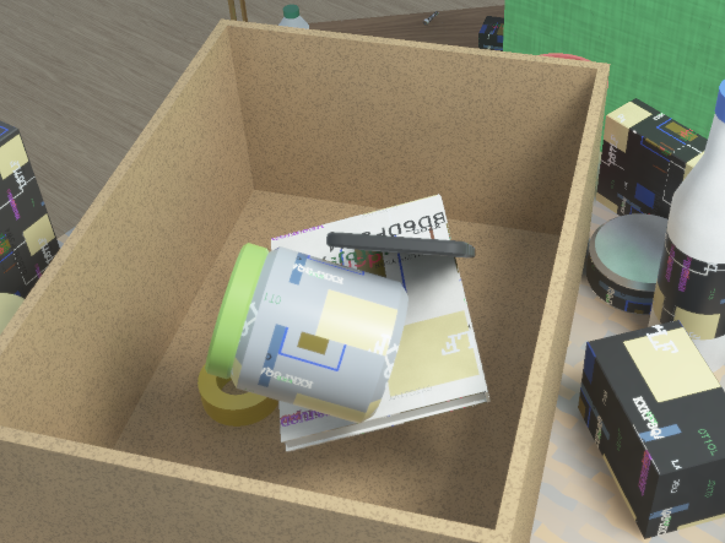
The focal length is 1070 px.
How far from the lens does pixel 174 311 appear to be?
0.82 meters

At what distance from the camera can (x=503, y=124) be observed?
81.7cm

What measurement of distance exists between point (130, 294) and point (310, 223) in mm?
210

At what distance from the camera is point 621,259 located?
2.663 ft

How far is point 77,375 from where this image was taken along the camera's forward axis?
68.7 cm

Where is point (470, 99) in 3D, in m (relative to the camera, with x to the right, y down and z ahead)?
(0.082, -0.130, 0.809)

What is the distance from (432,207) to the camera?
75.7 cm

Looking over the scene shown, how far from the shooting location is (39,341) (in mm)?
635

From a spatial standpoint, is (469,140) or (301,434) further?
(469,140)

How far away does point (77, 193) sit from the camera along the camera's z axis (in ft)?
7.65

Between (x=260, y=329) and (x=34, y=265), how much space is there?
274 millimetres

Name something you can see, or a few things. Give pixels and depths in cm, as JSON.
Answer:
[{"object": "jar", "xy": [308, 332], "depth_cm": 57.9}, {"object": "bottle", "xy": [715, 226], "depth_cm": 67.3}]

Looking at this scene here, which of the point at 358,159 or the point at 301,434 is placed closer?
the point at 301,434

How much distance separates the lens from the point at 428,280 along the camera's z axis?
70.8 cm

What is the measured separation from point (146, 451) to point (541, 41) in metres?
0.82

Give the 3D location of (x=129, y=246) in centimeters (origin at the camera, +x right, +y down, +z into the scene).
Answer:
(-15.7, -1.7, 72.7)

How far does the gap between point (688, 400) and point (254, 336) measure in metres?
0.28
